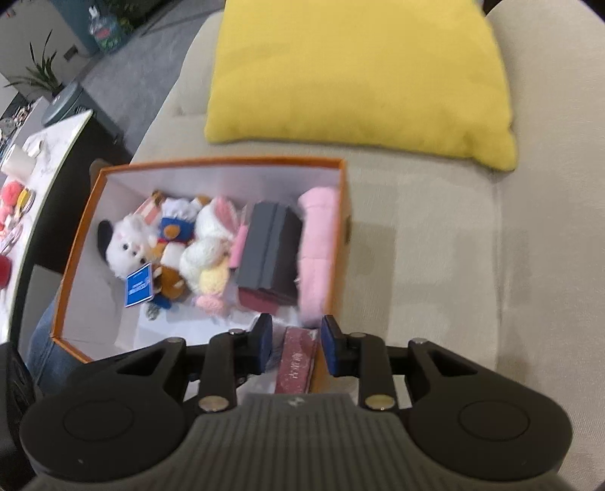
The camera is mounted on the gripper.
Question: Estimate the distance from the camera to the surface at [425, 83].
Answer: 261 mm

Question: Quick check: how far is the surface at [69, 303] from the surface at [202, 226]?
Answer: 193 mm

Question: Depth of the surface at [470, 116] from the viewer?
Answer: 262 mm

Question: depth of the surface at [212, 325]
Answer: 300 mm

Question: How far is the surface at [202, 226] from where the picture was taken?
Answer: 279 mm

Question: Estimate how far from the lens the surface at [236, 226] is.
Answer: 273 mm

